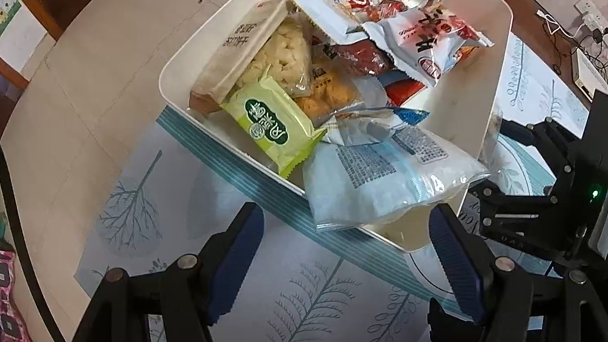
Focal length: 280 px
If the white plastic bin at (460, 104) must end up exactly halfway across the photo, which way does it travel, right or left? left
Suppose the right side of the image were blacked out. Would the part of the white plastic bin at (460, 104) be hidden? yes
